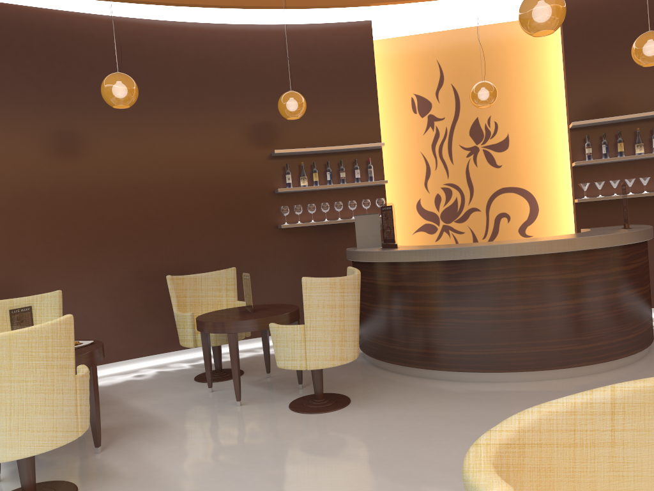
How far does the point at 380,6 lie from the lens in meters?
6.67

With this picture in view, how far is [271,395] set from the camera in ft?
15.4

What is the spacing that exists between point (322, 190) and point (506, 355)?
3255 mm

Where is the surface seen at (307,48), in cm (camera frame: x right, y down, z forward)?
(-24, -237, 684)

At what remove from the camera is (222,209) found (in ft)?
21.6

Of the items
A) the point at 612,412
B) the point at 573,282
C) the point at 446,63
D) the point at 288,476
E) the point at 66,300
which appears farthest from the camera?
the point at 446,63

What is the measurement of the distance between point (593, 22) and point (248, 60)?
13.1 ft

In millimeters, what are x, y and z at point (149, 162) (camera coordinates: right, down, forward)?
(-1957, -920, 6254)

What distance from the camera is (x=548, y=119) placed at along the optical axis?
7373 millimetres

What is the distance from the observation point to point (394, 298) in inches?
194

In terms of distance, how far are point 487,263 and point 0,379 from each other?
334 cm

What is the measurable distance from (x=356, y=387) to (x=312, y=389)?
14.8 inches

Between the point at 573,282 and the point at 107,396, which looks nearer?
the point at 573,282

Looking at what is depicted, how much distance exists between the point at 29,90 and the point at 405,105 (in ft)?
14.8

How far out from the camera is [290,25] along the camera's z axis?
22.3 feet

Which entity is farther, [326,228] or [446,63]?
[446,63]

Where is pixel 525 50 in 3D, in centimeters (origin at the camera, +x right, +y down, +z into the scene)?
(258, -254, 738)

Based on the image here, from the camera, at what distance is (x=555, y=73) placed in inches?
288

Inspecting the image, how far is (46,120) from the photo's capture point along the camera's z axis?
5.73m

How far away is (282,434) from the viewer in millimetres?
3775

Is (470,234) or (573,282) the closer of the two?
(573,282)

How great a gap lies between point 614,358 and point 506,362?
0.90m

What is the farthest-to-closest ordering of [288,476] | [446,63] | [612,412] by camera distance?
[446,63] → [288,476] → [612,412]
